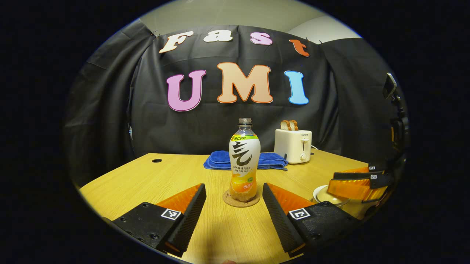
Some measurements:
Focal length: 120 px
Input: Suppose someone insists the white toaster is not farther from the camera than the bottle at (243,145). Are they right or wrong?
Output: wrong
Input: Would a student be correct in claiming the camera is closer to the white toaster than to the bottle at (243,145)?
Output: no
